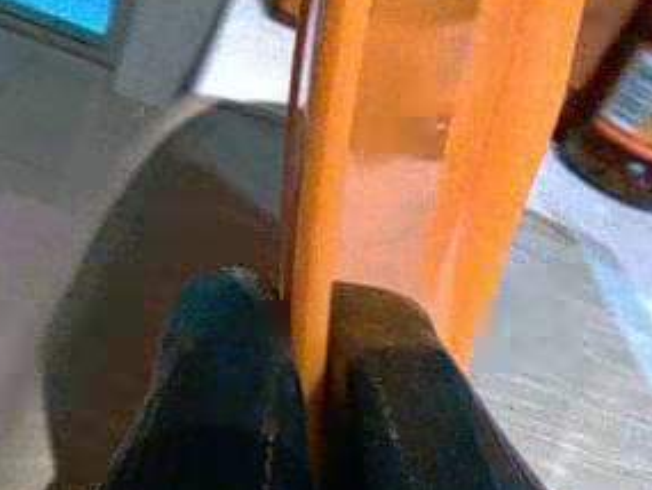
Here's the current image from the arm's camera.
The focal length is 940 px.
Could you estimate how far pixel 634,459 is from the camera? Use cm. 27.2
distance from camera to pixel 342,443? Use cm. 7.5
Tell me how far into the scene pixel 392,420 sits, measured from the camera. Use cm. 7.1
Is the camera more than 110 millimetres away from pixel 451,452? no
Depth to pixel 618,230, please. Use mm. 438
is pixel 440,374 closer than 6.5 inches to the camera yes
